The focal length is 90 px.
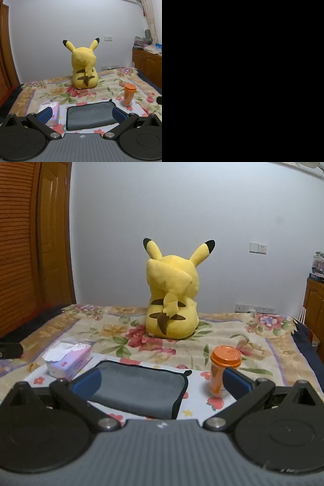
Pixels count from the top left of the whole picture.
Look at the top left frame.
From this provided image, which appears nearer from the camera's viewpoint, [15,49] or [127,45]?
[15,49]

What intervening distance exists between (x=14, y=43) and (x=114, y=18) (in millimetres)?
2033

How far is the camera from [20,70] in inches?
64.77

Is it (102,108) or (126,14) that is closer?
(102,108)

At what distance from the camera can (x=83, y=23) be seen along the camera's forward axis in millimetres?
1459

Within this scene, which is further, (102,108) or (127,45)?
(127,45)

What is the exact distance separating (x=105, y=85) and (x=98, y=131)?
0.504m

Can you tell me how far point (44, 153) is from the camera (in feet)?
0.123

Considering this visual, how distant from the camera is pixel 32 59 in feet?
5.242

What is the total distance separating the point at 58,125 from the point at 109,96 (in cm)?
42.4

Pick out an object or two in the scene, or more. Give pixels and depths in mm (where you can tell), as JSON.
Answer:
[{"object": "pink tissue box", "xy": [53, 112]}, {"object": "yellow Pikachu plush", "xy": [84, 70], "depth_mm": 773}, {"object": "bed", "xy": [148, 96], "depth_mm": 615}, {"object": "grey towel", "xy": [89, 114], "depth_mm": 492}, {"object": "orange lidded cup", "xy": [128, 95], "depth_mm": 494}, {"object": "white floral cloth", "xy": [137, 109], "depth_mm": 483}]

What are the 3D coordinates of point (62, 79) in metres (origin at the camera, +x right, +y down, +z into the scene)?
(-0.203, -0.017, 1.022)

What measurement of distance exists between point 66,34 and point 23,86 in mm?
1155

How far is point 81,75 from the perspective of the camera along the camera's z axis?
775mm

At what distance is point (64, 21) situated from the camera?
140.2 centimetres

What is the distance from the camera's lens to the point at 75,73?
818mm

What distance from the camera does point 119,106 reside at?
0.537 meters

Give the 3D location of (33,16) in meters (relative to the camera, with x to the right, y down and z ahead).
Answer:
(-0.888, -1.228, 1.248)
